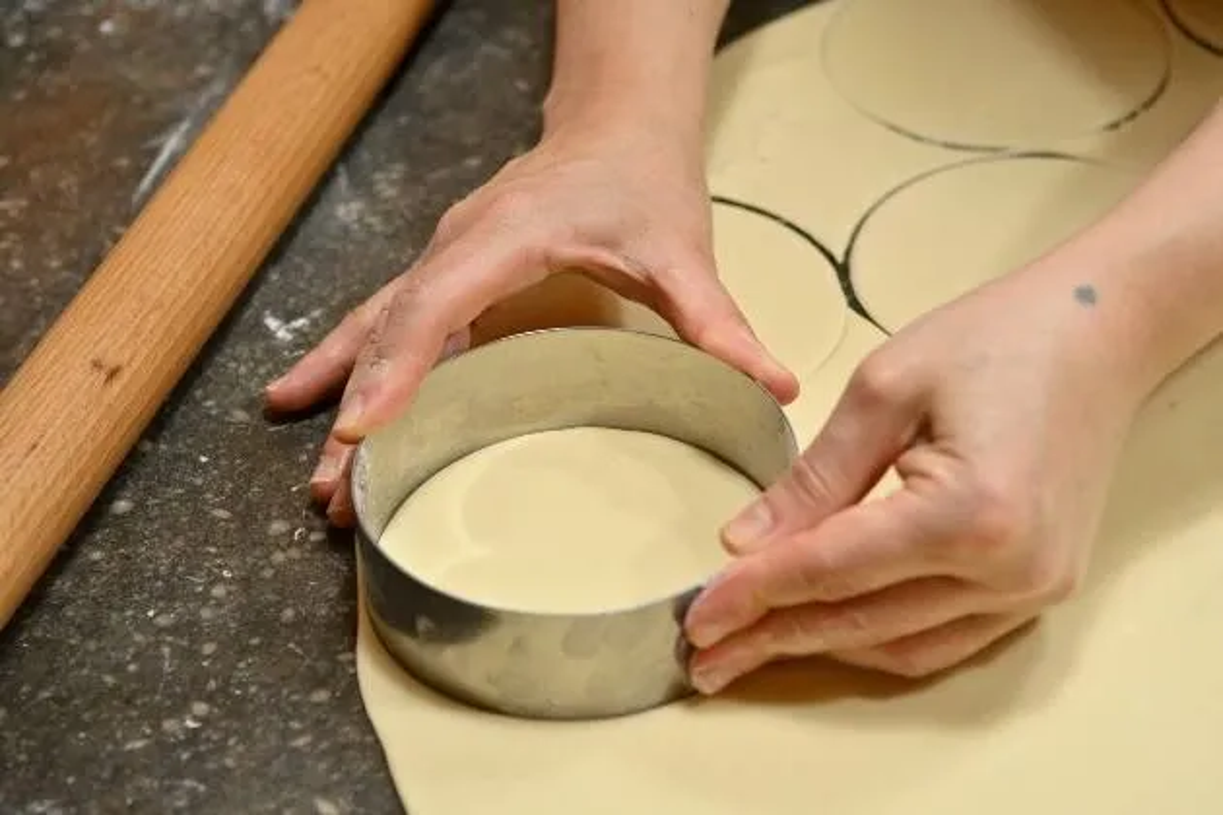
**Question:** Not the length, the width: how wide is the round pastry cutter in millimeters?
**Answer:** Just about 104 mm.

**Question:** Work out how far the stainless steel cutter rim located at (525, 610) is from the round pastry cutter located at (519, 410). Give it in millimeters.
**Answer:** It's about 96 mm.

**Question:** From end to end, how long is the stainless steel cutter rim located at (525, 610) in millimeters?
**Answer:** Best guess, 105 mm.

